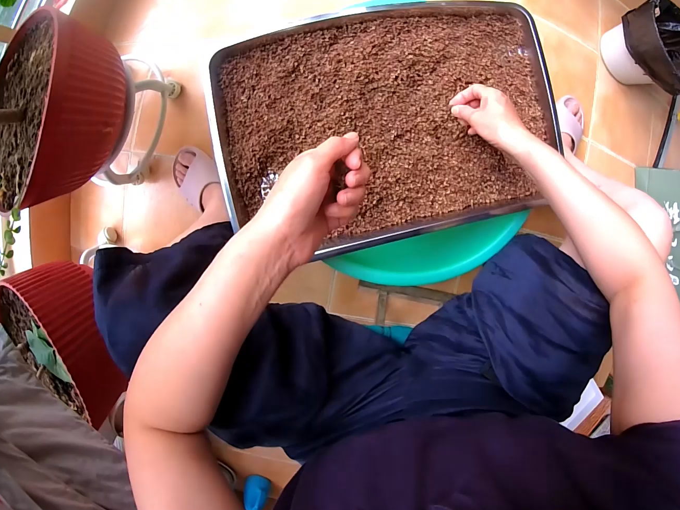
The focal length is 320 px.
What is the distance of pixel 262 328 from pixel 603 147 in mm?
959

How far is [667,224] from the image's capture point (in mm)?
244

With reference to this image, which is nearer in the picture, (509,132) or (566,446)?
(566,446)

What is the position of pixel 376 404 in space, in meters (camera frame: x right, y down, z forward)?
(0.040, 0.190, 0.376)

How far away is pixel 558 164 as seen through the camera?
289 mm

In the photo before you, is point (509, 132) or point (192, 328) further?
point (509, 132)

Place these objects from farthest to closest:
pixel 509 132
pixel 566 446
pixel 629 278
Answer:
pixel 509 132 > pixel 629 278 > pixel 566 446

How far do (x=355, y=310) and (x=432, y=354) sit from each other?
1.022ft

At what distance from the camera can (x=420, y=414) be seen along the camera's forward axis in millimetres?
326

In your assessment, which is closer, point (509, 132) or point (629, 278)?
point (629, 278)

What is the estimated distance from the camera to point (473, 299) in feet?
1.54

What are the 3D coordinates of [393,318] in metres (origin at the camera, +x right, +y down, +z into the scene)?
(0.131, 0.158, 0.780)

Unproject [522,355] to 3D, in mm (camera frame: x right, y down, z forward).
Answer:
(241, 142, 370)

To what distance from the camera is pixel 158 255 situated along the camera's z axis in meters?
0.36

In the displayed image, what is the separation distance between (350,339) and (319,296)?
266 mm

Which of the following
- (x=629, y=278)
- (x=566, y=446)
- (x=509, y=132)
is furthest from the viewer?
(x=509, y=132)

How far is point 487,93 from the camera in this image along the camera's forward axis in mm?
355

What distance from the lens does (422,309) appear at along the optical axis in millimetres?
755

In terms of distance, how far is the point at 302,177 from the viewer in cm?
25.2

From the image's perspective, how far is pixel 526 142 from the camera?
0.31m

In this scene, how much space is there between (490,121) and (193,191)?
0.59 metres

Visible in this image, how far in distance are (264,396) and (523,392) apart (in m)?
0.33

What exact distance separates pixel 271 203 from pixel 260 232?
2.5cm
